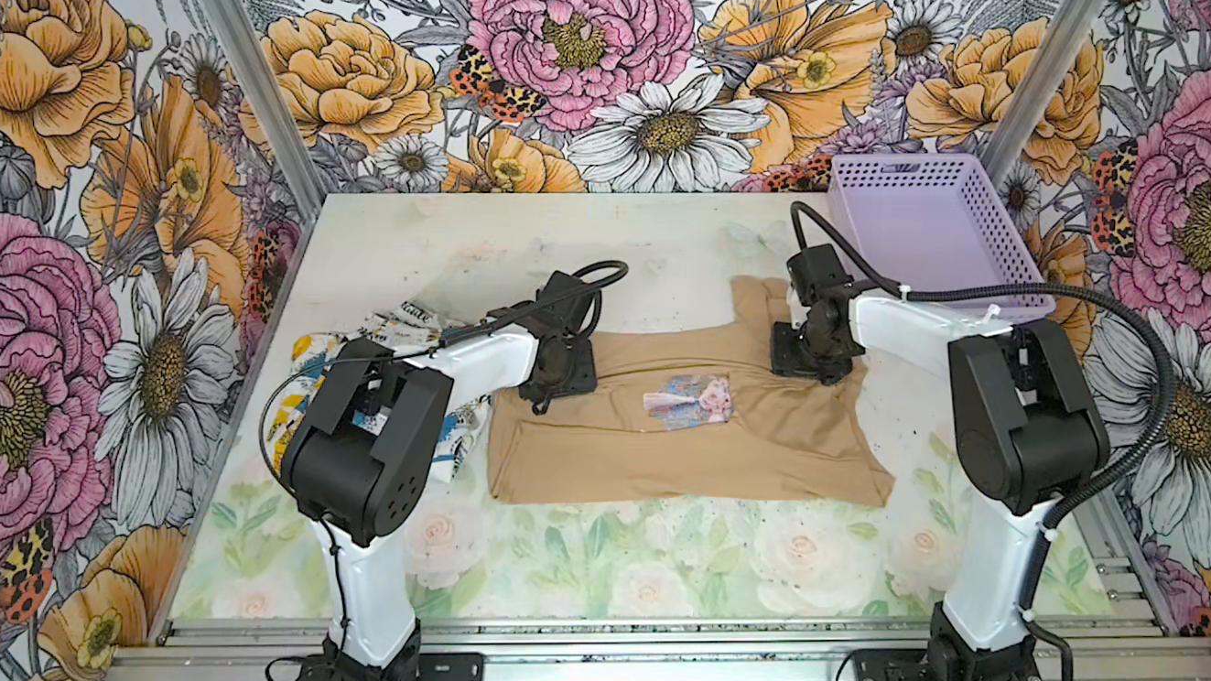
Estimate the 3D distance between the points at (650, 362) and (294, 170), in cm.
70.2
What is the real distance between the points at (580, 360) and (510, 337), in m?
0.24
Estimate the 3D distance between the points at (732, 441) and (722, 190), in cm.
51.4
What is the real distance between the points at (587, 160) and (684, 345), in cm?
37.5
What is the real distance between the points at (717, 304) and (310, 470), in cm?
70.3
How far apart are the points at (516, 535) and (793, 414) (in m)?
0.41
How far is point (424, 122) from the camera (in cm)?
114.7
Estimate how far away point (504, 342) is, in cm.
67.2
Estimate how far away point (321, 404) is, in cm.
53.0
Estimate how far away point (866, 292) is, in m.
0.74
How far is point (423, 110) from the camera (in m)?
1.13
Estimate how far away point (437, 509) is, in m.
0.88
